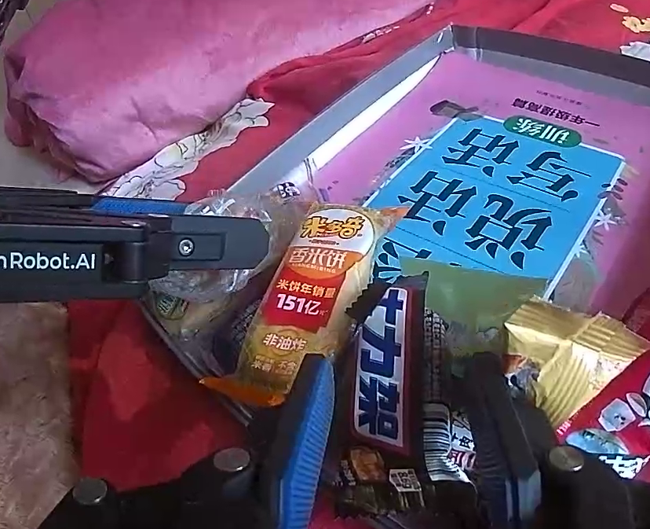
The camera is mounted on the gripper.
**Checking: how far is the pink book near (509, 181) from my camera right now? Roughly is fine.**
0.24 m

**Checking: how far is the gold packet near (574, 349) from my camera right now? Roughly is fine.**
0.10 m

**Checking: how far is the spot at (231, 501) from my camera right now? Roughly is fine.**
0.07 m

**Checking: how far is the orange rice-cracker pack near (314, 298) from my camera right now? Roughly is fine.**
0.17 m

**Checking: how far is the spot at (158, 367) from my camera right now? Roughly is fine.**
0.23 m

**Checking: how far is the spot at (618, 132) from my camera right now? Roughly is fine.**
0.24 m

